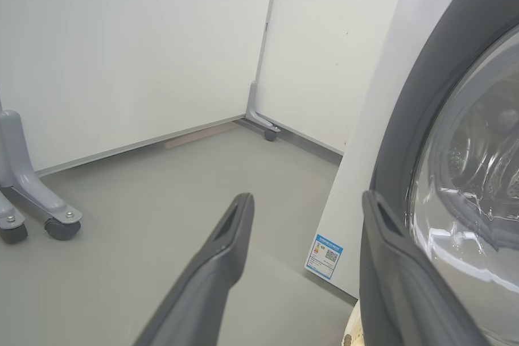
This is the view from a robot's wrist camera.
<question>What would you say the width of the small blue label sticker is?
A) 4.2 cm
B) 6.1 cm</question>
<answer>B</answer>
<question>depth from camera for the small blue label sticker
A) 128.0 cm
B) 28.3 cm
C) 60.2 cm
D) 13.3 cm</question>
<answer>C</answer>
